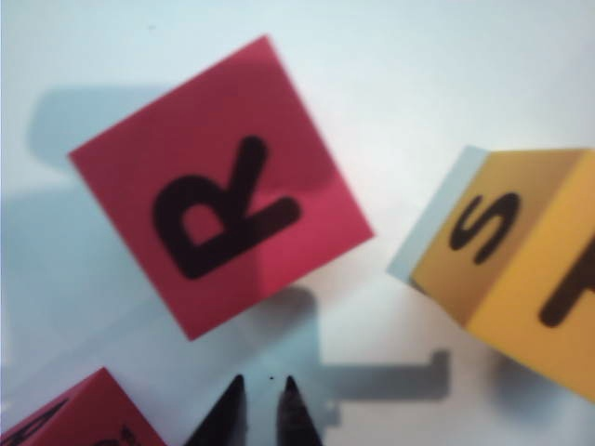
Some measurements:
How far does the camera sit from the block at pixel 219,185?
9.4 centimeters
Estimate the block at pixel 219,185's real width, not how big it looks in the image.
5.0 centimeters
